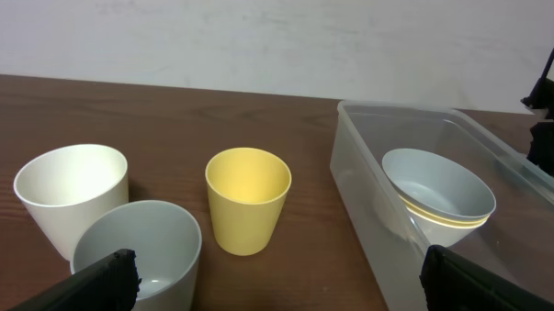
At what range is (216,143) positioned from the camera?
1.453ft

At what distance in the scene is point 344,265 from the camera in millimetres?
298

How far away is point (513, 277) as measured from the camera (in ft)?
1.022

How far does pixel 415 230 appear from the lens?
0.207 meters

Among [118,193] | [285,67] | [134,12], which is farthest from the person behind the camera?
[285,67]

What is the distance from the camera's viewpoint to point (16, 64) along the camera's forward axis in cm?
52.7

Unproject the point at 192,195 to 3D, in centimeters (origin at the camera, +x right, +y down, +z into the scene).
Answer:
(-9.9, 4.7, 34.8)

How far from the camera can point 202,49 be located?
547 mm

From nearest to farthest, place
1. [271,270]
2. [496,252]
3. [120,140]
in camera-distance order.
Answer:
[271,270] < [496,252] < [120,140]

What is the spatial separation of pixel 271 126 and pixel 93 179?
0.294 meters

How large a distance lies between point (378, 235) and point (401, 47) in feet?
1.465

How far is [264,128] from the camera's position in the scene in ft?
1.636

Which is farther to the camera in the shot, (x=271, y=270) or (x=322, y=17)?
(x=322, y=17)

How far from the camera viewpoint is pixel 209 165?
0.853 ft

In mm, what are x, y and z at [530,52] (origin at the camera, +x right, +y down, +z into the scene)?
(524, -213, 616)

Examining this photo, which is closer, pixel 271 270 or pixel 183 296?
pixel 183 296

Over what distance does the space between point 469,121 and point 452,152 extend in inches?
1.78

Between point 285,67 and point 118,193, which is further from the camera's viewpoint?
point 285,67

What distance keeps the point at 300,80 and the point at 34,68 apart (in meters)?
0.494

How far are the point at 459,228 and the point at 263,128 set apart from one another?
0.312 m

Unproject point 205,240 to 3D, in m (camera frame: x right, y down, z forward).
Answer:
(-0.072, 0.086, 0.298)

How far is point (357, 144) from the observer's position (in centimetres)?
30.2

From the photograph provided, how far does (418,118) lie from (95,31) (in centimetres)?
54.4
